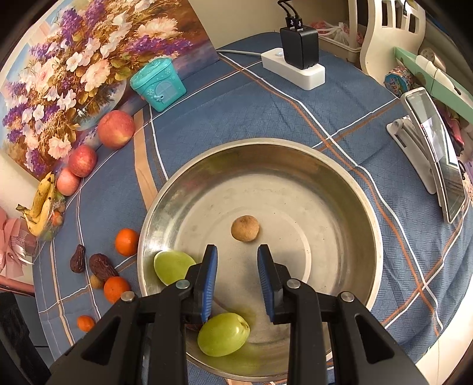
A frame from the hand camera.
(1) I'm about to grab the small brown fruit located at <245, 227>. How wide is it? Answer in millimetres. Just the number.
Solution: 25
(2) The teal box located at <158, 83> and the power strip located at <311, 78>: which is further from the camera?
Solution: teal box
(3) So how far away from us is the small brown fruit located at <245, 227> in this picture? Answer in millimetres. Just the number.
Solution: 158
